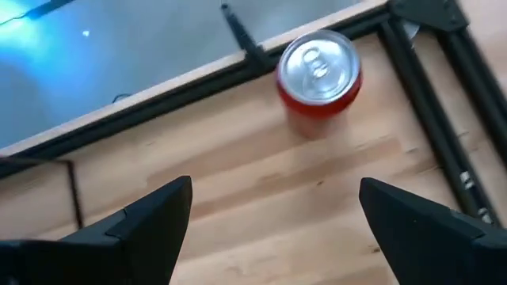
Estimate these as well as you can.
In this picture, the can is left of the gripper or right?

right

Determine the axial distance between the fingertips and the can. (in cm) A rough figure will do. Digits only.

9

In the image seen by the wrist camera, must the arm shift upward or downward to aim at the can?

up

